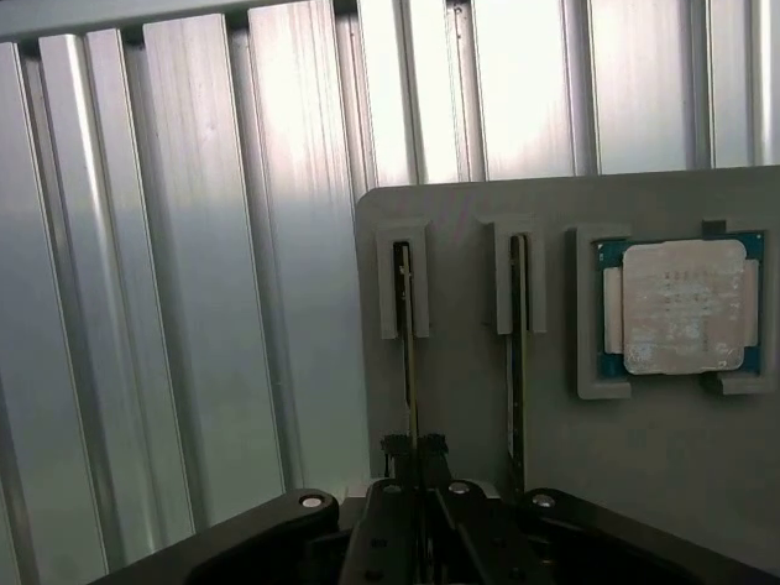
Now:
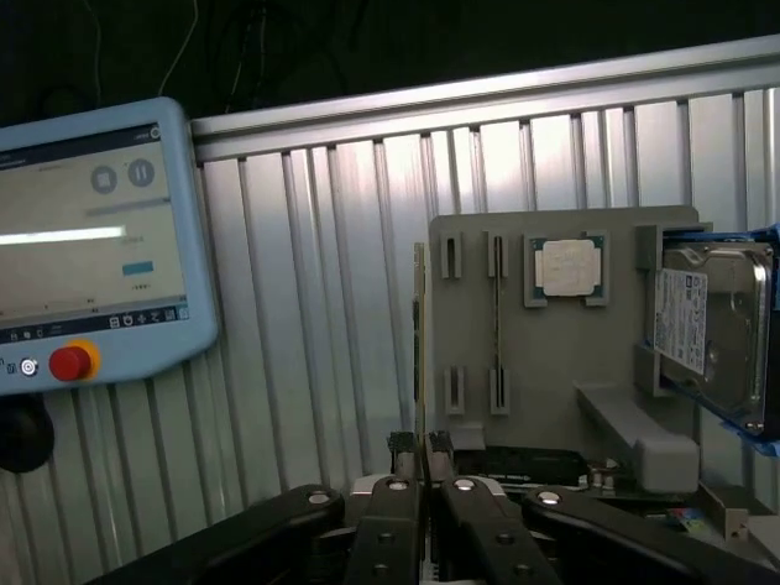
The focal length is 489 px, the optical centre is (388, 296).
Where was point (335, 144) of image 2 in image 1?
[141, 23]
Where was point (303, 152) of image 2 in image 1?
[68, 42]
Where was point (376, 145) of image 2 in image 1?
[233, 28]
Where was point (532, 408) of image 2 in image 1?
out of view
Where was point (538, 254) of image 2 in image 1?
[611, 275]
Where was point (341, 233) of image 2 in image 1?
[163, 228]
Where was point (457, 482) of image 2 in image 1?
on the gripper
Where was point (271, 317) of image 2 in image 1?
[16, 413]
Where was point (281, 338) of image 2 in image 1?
[40, 458]
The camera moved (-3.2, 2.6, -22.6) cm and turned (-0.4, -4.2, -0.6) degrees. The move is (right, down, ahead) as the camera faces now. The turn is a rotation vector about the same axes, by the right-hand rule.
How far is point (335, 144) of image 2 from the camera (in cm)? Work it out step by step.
Match in image 1: (141, 23)
Lens distortion: small
With the camera's turn undone = (141, 23) rotated by (0.4, 4.2, 0.6) degrees = (186, 25)
Parallax in x = 186 − 335 = -149 px
Pixels from centre = 186 − 388 = -202 px
Depth = (focal length × move right − pixels from centre × move ahead) / parallax = (489 × (-3.2) − (-202) × (-22.6)) / (-149) = (-1564.8 − 4565.2) / (-149) = -6130 / (-149) = 41.1 cm
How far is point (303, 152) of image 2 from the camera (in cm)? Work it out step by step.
Match in image 1: (68, 42)
Lens distortion: small
With the camera's turn undone = (68, 42) rotated by (0.4, 4.2, 0.6) degrees = (118, 46)
Parallax in x = 118 − 303 = -185 px
Pixels from centre = 118 − 388 = -270 px
Depth = (focal length × move right − pixels from centre × move ahead) / parallax = (489 × (-3.2) − (-270) × (-22.6)) / (-185) = (-1564.8 − 6102) / (-185) = -7666.8 / (-185) = 41.4 cm
